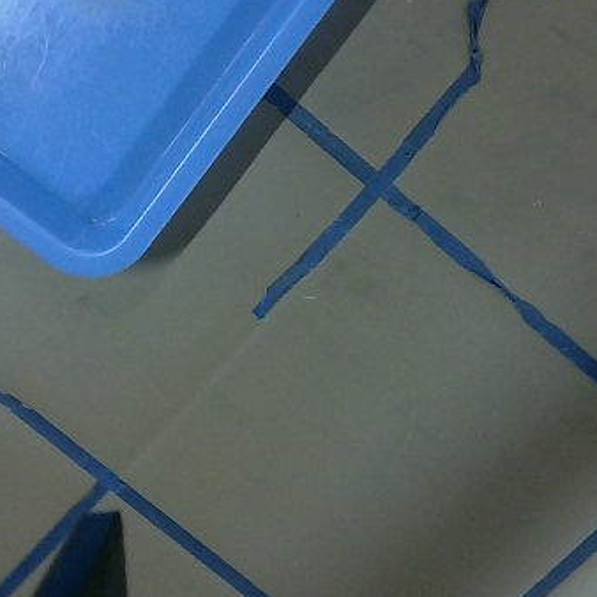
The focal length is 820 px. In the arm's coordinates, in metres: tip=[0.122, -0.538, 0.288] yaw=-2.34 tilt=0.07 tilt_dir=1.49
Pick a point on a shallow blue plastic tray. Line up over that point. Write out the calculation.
Shallow blue plastic tray: pixel (52, 0)
Where the gripper would land: (360, 252)
Offset right in the image ≈ -0.160 m
Offset up in the image ≈ 0.138 m
Image right, in the arm's axes = (cos(yaw), sin(yaw)) = (cos(-2.34), sin(-2.34)) = (-0.696, -0.718)
Image up, in the arm's axes = (-sin(yaw), cos(yaw)) = (0.718, -0.696)
Move = offset right × image right + offset up × image up = -0.160 × (-0.696, -0.718) + 0.138 × (0.718, -0.696) = (0.210, 0.019) m
Target = tip + move = (0.122, -0.538) + (0.210, 0.019) = (0.332, -0.519) m
Length of the move = √(0.210² + 0.019²) = 0.211 m
Lined up before moving (within 0.02 m)? 0.211 ≥ 0.02, so no
